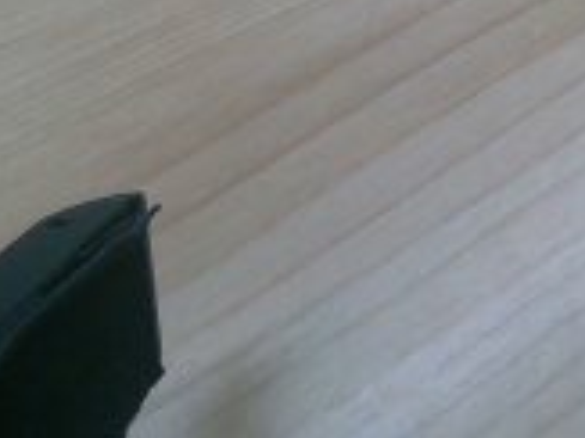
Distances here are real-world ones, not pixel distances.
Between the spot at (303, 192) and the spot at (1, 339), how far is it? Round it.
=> 7 centimeters
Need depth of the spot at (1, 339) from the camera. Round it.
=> 7 centimeters
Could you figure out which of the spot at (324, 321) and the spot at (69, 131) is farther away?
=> the spot at (69, 131)
